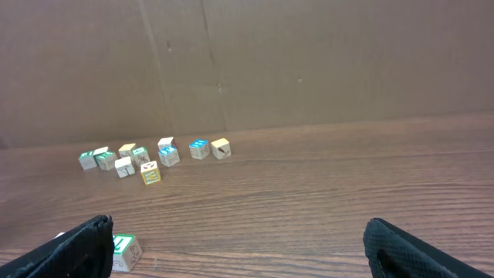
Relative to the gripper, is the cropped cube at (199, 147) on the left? yes
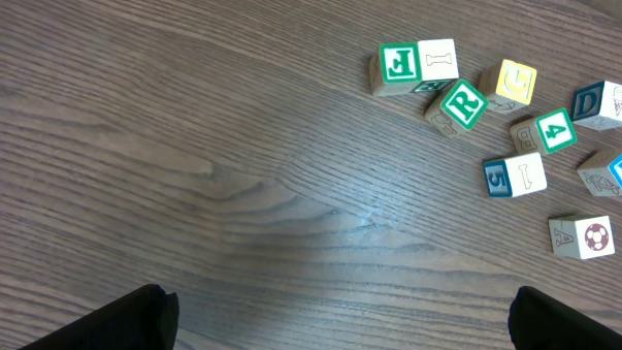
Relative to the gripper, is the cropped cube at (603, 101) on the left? no
